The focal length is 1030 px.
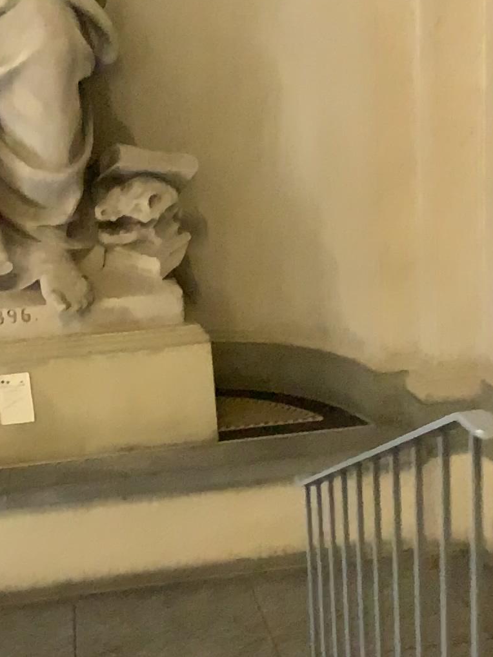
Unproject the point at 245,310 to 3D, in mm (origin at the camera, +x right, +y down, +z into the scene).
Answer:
(-7, -88, 5010)

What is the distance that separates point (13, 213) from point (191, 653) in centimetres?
181

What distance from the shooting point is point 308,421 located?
4.56 meters

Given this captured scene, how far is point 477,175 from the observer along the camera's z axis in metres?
3.92

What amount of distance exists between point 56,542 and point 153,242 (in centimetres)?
127

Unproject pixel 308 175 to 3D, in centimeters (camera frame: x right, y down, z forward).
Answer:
(26, -66, 451)

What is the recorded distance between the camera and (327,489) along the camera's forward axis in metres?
2.07

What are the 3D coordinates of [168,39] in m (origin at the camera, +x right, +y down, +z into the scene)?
(-0.37, -1.37, 4.92)

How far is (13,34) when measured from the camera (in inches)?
144

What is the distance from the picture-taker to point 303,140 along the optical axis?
4.49 metres

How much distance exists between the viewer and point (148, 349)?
4116mm

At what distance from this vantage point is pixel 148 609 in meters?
3.89

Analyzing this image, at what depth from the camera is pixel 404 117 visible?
4.07m

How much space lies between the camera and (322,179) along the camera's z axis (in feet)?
14.6
